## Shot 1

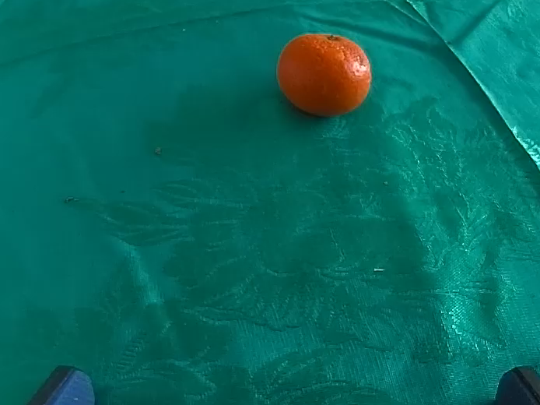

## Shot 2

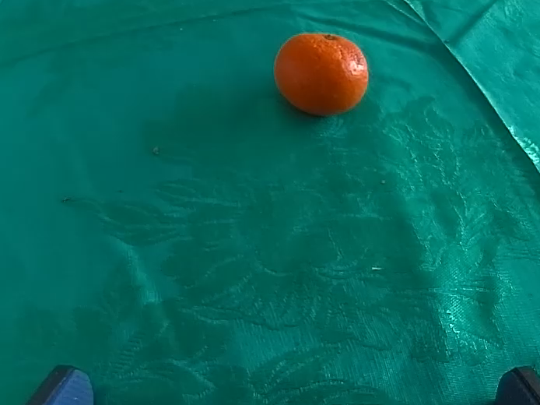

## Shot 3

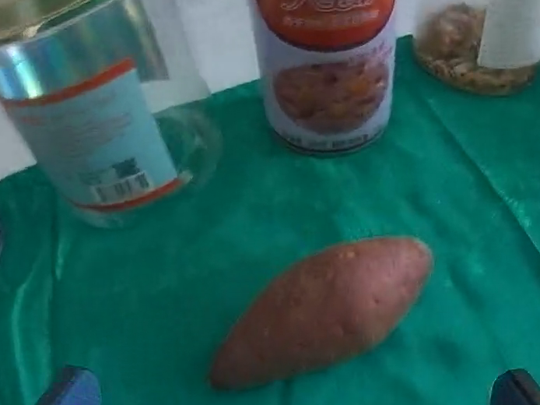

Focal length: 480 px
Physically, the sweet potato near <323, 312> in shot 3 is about 84 mm in length.
